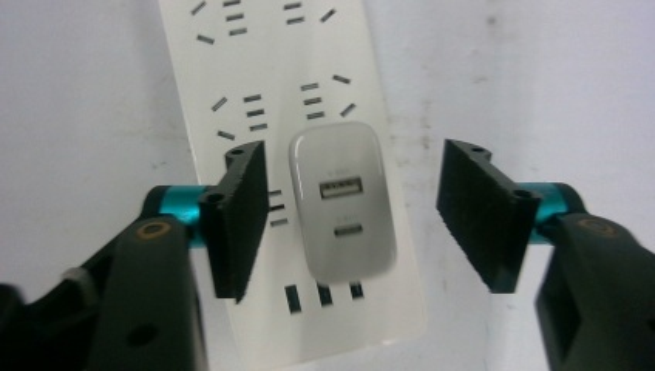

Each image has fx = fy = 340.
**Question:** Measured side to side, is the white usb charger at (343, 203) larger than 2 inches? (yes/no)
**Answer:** No

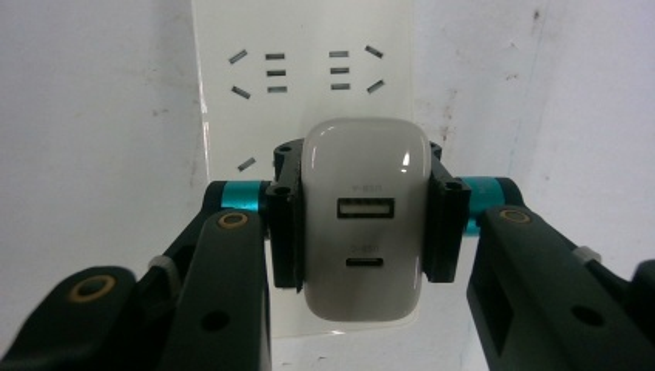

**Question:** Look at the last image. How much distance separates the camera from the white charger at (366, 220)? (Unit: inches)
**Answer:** Roughly 4 inches

